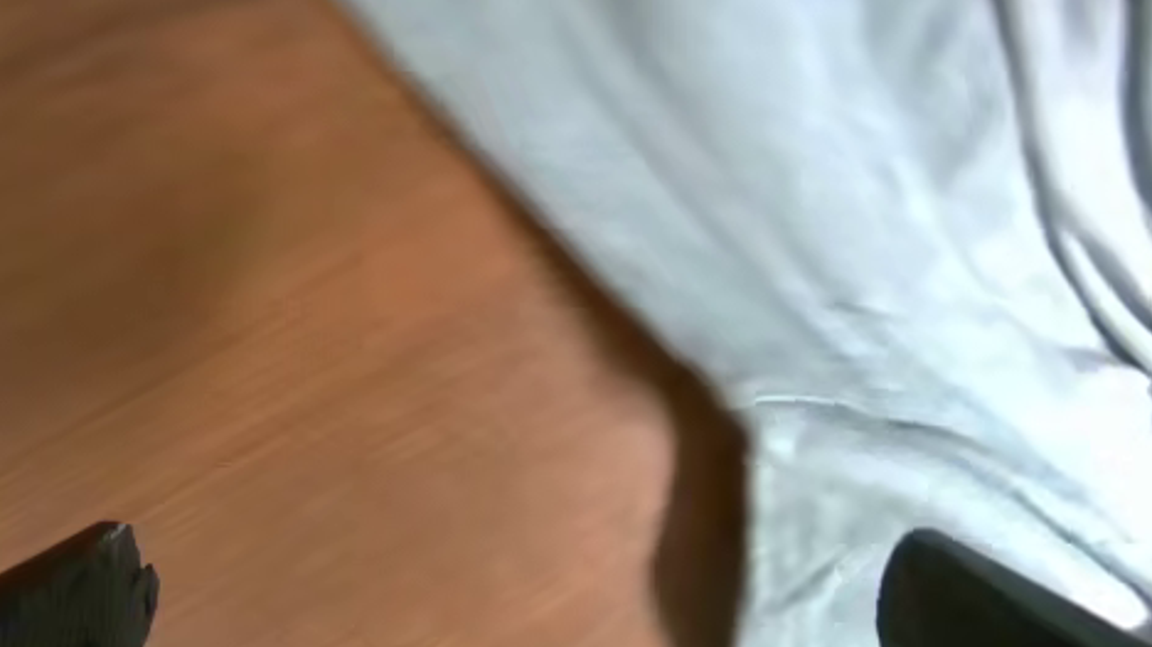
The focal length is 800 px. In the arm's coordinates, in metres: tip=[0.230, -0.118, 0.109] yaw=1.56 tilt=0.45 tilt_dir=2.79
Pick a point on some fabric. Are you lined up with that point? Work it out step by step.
Fabric: pixel (872, 77)
Spot straight below the gripper: (440, 402)
Error right in the picture ~ 0.114 m
Error up in the picture ~ 0.088 m
Picture right, in the arm's axes = (cos(yaw), sin(yaw)) = (cos(1.56), sin(1.56)) = (0.011, 1.000)
Picture up, in the arm's axes = (-sin(yaw), cos(yaw)) = (-1.000, 0.011)
Move = error right * picture right + error up * picture up = 0.114 * (0.011, 1.000) + 0.088 * (-1.000, 0.011) = (-0.087, 0.115) m
Goal = tip + move = (0.230, -0.118) + (-0.087, 0.115) = (0.143, -0.003) m
Length of the move = sqrt((-0.087)**2 + 0.115**2) = 0.144 m
Lined up (within 0.02 m)? 0.144 >= 0.02, so no
